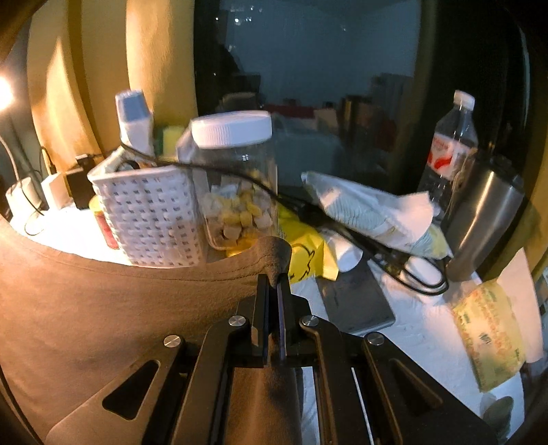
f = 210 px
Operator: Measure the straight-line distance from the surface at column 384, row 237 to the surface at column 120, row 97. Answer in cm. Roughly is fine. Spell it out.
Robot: Twenty-eight centimetres
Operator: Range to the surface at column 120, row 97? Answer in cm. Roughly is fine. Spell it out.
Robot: Thirteen centimetres
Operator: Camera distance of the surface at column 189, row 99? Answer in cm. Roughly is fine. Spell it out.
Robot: Eighteen centimetres
